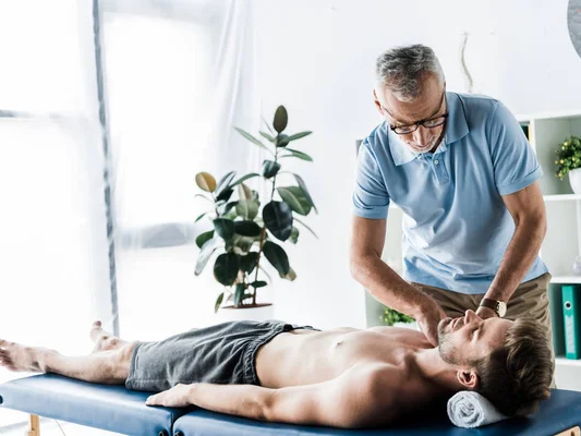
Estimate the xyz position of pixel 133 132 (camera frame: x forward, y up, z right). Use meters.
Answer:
(3.57, 0.40, -0.73)

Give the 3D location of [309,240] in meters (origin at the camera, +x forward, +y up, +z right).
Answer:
(4.17, -0.12, 0.10)

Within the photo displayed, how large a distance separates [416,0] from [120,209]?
1.72 metres

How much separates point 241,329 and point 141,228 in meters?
1.47

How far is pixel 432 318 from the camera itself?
189 cm

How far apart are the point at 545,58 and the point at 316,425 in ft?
7.13

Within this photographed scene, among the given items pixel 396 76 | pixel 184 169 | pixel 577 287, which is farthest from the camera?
pixel 184 169

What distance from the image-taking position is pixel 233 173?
3.62m

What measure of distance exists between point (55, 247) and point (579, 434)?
2.28 m

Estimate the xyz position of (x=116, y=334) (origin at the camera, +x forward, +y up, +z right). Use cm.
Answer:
(351, -53, -80)

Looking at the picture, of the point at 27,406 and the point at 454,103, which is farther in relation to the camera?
the point at 27,406

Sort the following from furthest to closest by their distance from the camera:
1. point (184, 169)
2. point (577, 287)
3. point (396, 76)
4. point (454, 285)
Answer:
1. point (184, 169)
2. point (577, 287)
3. point (454, 285)
4. point (396, 76)

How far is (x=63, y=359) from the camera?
249 centimetres

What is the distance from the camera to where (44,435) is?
3290 millimetres

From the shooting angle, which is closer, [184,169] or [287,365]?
[287,365]

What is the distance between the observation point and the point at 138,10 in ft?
11.8

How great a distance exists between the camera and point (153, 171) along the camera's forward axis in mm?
3649

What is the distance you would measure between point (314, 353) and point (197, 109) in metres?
2.08

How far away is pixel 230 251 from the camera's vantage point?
3.50 metres

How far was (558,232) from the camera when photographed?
313 cm

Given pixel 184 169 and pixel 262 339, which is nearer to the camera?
pixel 262 339

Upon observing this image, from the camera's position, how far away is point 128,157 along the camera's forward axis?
3.54 metres

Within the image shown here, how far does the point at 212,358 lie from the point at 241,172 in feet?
6.70
